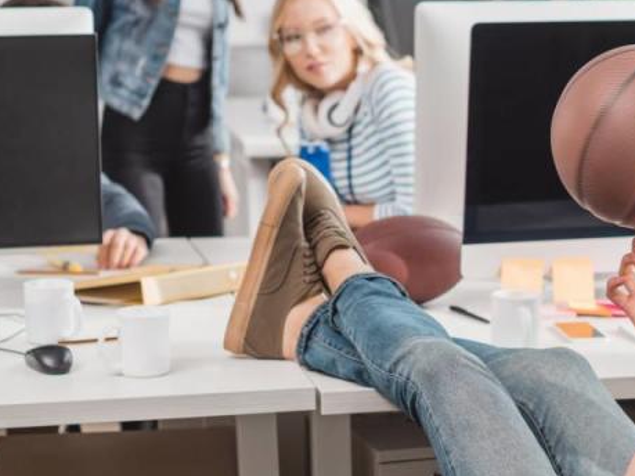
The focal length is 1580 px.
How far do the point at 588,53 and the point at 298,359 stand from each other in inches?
26.6

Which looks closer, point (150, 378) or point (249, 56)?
point (150, 378)

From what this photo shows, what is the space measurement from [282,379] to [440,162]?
0.55 meters

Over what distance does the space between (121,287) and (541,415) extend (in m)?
0.87

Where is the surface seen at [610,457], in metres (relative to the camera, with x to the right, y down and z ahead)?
(0.35, 0.26, 1.89)

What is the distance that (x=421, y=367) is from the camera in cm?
196

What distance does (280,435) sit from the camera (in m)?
2.54

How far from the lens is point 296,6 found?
3.23 metres

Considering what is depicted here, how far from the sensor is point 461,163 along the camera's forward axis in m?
2.46

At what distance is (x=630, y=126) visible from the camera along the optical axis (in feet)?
6.37

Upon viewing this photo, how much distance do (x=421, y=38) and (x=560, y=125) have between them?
1.75ft

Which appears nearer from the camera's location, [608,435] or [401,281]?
[608,435]

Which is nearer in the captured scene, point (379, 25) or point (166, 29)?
point (166, 29)

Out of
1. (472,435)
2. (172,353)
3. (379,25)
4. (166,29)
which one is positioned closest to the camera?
(472,435)

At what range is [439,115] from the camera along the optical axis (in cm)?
247

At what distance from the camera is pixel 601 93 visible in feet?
6.45

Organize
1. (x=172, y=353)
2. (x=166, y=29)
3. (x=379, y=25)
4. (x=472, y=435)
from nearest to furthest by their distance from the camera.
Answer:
(x=472, y=435) < (x=172, y=353) < (x=166, y=29) < (x=379, y=25)

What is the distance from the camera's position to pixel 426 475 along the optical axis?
7.09 feet

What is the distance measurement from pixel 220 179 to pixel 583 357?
215 cm

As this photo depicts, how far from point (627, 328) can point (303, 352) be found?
0.50 meters

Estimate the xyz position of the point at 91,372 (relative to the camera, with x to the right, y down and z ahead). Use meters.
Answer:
(-0.30, 0.18, 2.14)

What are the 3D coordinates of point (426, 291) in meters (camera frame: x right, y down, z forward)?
(0.17, 0.08, 2.43)

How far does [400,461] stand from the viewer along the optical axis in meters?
2.15
